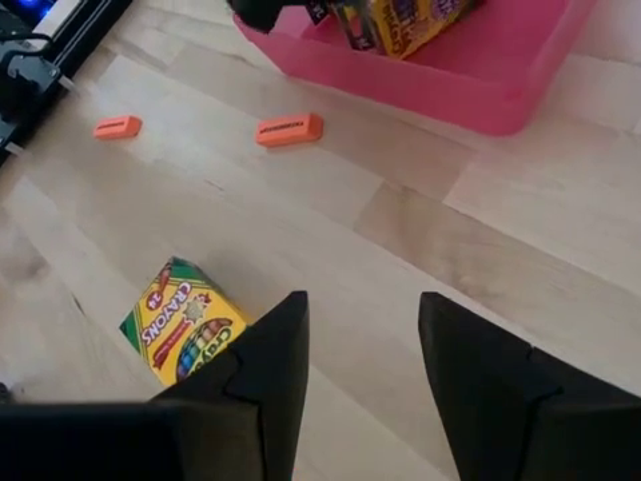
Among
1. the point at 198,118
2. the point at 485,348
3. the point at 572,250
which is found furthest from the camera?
the point at 198,118

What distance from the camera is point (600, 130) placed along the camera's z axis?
0.891ft

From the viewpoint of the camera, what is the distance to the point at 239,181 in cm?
38.4

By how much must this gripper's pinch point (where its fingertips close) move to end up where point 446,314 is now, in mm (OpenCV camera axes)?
(13, -3, -20)

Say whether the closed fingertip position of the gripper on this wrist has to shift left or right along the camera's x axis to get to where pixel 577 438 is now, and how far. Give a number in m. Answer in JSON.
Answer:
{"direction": "right", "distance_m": 0.017}

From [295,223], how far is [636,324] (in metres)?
0.23

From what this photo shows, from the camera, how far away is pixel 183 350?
30.6cm

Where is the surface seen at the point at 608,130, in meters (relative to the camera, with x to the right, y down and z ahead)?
(0.183, -0.070, 0.270)

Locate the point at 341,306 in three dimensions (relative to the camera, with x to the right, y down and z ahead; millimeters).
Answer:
(14, 45, 300)

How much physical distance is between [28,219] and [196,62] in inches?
10.29

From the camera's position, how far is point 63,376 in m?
0.38

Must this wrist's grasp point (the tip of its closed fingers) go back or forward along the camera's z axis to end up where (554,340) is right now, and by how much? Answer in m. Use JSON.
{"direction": "forward", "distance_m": 0.130}

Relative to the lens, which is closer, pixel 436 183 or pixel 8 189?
pixel 436 183

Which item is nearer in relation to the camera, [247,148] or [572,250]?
[572,250]

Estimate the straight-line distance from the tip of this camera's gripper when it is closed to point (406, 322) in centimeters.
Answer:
17.7

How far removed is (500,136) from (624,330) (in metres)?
0.14

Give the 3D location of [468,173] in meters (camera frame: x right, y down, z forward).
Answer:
(0.102, -0.047, 0.298)

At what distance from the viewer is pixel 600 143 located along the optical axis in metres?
0.27

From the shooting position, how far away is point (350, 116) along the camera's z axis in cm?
36.0

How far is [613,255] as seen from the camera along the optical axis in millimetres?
243

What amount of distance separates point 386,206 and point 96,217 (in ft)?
1.01

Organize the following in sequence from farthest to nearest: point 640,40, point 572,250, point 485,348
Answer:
point 640,40 > point 572,250 > point 485,348

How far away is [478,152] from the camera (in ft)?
0.99

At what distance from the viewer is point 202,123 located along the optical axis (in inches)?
17.10

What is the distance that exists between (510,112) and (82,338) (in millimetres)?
396

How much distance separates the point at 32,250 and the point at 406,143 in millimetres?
410

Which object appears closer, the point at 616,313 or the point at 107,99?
the point at 616,313
